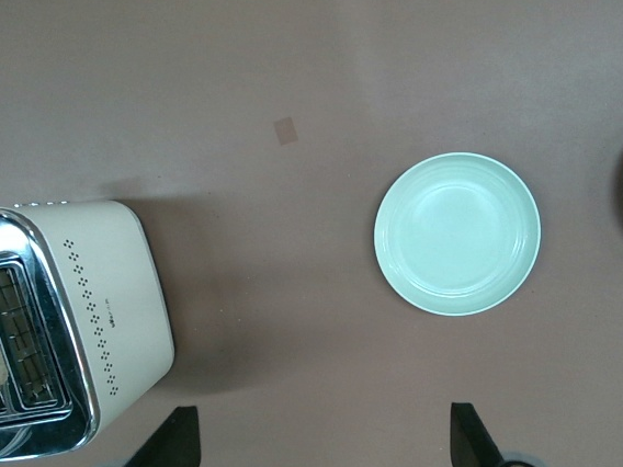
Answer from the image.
[request] Sorting the image centre and the mint-green plate at pixel (456,221) by x descending, which comes first, the centre or the object?
[reply] the object
[request] To make the centring error on the toaster worse, should the camera be rotated right or left?
[reply] right
